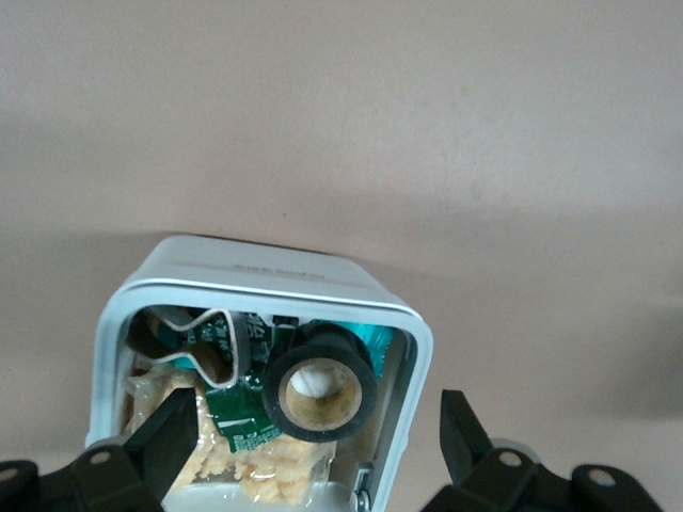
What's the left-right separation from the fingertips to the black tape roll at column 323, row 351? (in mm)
right by 1
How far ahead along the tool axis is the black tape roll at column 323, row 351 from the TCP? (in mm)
19
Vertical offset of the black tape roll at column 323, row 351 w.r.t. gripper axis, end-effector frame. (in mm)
up by 21
